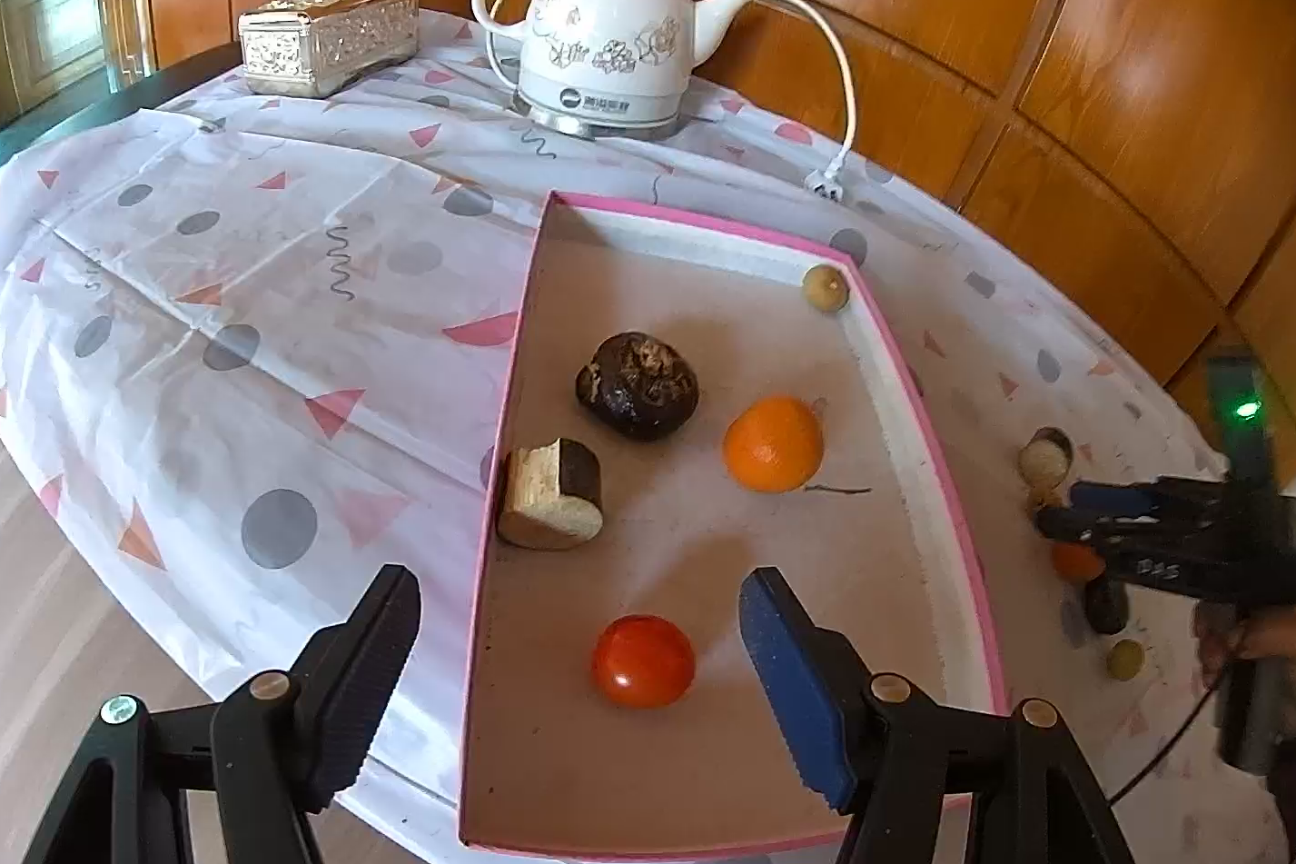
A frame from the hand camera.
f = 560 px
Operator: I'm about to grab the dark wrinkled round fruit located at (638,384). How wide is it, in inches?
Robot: 1.8 inches.
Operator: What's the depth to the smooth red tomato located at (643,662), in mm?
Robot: 147 millimetres.
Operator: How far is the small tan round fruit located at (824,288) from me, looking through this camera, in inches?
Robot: 11.6 inches.
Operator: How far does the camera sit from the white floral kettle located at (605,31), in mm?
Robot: 346 millimetres.
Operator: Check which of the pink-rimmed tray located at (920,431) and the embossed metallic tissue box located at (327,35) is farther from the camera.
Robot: The embossed metallic tissue box.
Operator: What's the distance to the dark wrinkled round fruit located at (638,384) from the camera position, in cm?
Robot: 21.1 centimetres.
